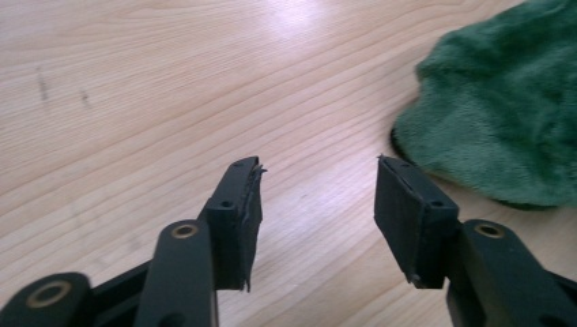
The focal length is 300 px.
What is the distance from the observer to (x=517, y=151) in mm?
132

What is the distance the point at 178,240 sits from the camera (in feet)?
0.214

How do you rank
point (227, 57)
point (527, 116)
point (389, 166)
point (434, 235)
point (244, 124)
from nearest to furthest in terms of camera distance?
point (434, 235) → point (389, 166) → point (527, 116) → point (244, 124) → point (227, 57)

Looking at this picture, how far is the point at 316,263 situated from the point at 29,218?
0.471ft

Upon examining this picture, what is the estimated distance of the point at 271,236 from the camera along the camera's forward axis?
14.7cm

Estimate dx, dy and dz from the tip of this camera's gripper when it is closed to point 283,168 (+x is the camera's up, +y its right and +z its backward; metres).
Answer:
(0.005, -0.012, -0.051)

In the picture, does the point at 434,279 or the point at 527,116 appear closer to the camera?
the point at 434,279

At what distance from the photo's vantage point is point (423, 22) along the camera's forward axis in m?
0.229

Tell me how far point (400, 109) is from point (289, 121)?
7.2 centimetres

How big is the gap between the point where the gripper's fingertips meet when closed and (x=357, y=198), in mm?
54

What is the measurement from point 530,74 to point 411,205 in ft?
0.409

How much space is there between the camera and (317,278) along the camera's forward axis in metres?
0.139

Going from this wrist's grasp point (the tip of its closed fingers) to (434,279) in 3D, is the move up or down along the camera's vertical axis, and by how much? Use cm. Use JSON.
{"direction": "down", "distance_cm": 2.3}

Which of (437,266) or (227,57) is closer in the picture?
(437,266)

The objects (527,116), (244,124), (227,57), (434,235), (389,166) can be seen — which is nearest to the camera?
(434,235)

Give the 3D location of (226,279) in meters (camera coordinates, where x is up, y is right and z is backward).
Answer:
(-0.030, -0.016, -0.077)

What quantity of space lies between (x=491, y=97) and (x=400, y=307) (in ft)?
0.354

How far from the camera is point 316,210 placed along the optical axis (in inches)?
6.07

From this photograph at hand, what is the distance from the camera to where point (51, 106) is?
0.176m

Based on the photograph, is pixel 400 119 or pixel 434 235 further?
pixel 400 119

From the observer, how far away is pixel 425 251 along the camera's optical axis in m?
0.074

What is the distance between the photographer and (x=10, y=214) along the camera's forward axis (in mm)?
146

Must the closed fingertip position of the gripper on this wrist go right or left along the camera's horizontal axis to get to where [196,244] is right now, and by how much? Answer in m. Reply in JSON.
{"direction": "left", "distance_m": 0.029}

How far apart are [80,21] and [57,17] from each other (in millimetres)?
17

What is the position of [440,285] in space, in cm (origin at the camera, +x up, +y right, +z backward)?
(-3.2, 4.0, -7.7)

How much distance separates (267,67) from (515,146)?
146 mm

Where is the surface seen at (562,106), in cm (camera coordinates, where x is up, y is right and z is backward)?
(2.7, 13.1, -14.1)
